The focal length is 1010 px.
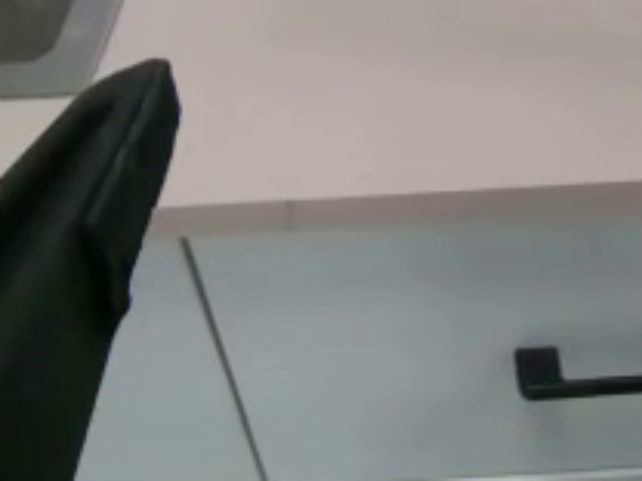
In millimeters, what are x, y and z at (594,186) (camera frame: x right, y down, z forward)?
(98, -19, 356)

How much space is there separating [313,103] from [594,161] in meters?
0.116

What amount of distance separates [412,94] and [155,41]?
0.401 feet

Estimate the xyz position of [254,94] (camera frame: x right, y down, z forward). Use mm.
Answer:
(-26, -60, 421)

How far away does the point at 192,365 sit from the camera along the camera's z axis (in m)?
0.442

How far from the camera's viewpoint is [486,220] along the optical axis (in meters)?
0.368

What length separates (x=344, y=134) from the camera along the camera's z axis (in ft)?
1.297

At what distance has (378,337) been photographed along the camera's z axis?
1.398 ft

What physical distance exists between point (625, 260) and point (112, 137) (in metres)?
0.310

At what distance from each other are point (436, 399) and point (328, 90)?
147 mm

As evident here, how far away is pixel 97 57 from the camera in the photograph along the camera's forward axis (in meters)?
0.454

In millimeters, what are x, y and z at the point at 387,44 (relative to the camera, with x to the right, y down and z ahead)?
(29, -85, 435)

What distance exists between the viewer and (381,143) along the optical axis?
1.272 ft

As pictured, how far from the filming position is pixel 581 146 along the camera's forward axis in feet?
1.216

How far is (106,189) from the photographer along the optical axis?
0.109m

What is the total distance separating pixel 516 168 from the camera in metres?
0.367

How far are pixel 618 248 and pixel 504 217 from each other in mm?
52
